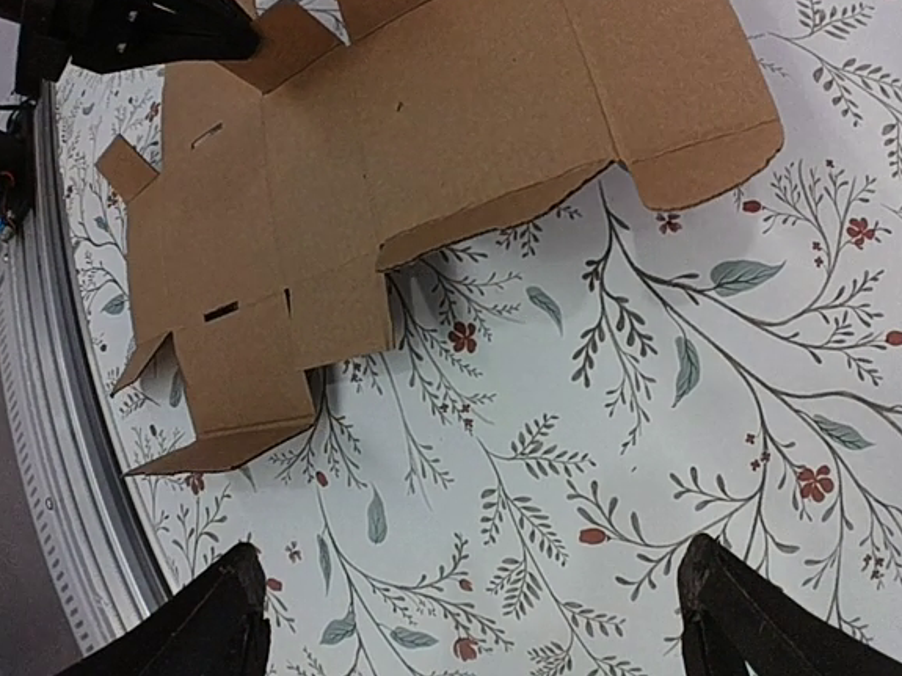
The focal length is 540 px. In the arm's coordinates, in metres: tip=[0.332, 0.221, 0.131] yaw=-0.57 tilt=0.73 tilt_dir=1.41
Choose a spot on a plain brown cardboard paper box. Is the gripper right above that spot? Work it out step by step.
Plain brown cardboard paper box: pixel (510, 68)
Where the gripper would land: (571, 490)
Error right in the picture: about -0.004 m
Error up in the picture: about 0.160 m
Picture right, in the arm's axes = (cos(yaw), sin(yaw)) = (cos(-0.57), sin(-0.57)) = (0.842, -0.540)
Picture up, in the arm's axes = (-sin(yaw), cos(yaw)) = (0.540, 0.842)
Move = error right * picture right + error up * picture up = -0.004 * (0.842, -0.540) + 0.160 * (0.540, 0.842) = (0.083, 0.137) m
Target = tip + move = (0.332, 0.221) + (0.083, 0.137) = (0.415, 0.358) m
Distance to move = sqrt(0.083^2 + 0.137^2) = 0.160 m
Lined up (within 0.02 m)? 0.160 >= 0.02, so no
